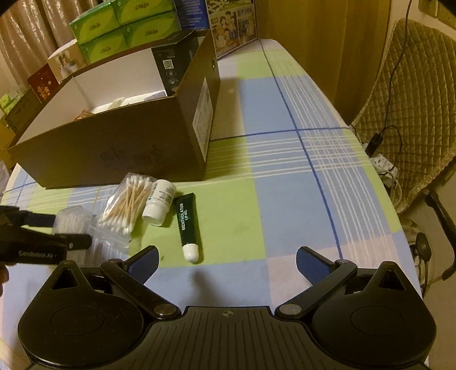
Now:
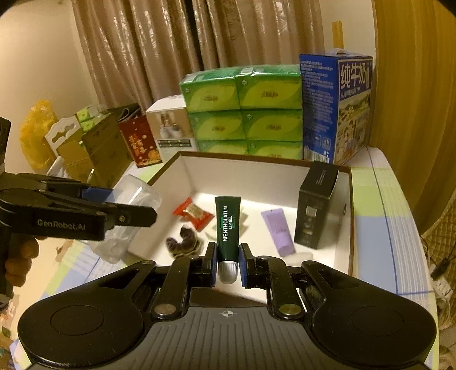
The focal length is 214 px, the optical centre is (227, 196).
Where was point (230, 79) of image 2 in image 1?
[107, 5]
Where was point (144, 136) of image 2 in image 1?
[49, 82]
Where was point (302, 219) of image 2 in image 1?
[165, 76]
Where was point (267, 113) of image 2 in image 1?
[142, 22]
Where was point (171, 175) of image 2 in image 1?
[65, 94]
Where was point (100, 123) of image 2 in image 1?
[20, 101]
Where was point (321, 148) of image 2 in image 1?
hidden
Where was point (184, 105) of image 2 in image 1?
[76, 41]
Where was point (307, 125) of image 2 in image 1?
[184, 24]
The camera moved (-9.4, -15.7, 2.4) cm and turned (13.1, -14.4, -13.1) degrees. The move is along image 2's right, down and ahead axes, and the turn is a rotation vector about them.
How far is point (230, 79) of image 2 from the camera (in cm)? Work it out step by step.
Same point in image 1: (107, 5)
Lens distortion: too large to triangulate
Depth by eye ≈ 39.0 cm
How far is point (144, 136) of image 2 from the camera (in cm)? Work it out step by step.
Same point in image 1: (49, 82)
Lens distortion: too large to triangulate
Depth by eye ≈ 56.2 cm
